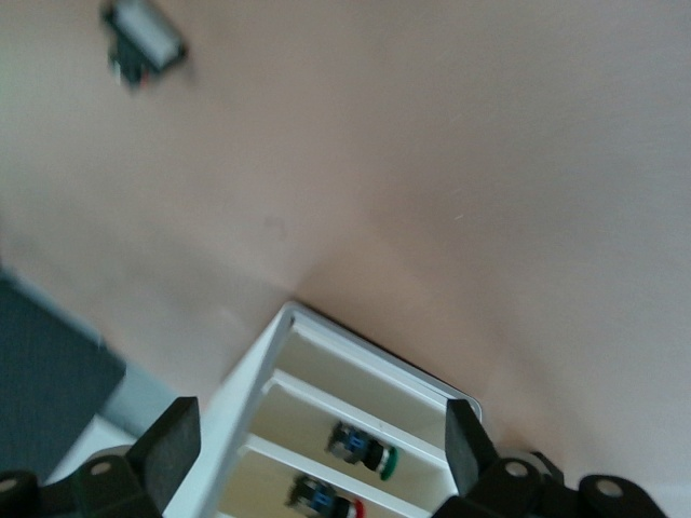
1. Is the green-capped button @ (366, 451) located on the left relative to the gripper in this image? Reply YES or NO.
NO.
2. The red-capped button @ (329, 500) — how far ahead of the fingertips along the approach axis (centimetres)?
24.6
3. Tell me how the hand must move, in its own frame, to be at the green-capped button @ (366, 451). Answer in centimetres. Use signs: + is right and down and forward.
3.0, 17.9, 29.6
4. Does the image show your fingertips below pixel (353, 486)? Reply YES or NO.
NO.
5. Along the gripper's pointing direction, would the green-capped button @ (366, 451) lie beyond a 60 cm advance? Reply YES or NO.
NO.
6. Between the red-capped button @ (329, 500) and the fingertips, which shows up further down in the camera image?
The red-capped button @ (329, 500).
